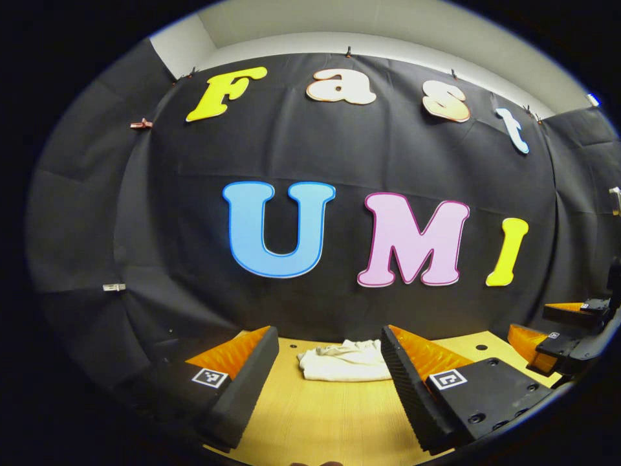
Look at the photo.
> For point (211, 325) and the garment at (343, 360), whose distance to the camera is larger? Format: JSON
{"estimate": "point (211, 325)"}
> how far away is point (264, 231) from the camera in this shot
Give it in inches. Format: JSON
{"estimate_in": 24.2}
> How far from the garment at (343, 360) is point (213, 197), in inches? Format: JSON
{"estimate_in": 28.7}
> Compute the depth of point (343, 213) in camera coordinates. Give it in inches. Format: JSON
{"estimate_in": 23.1}
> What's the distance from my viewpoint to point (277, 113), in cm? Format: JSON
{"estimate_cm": 58.3}
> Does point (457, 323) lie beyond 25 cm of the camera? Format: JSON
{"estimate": true}
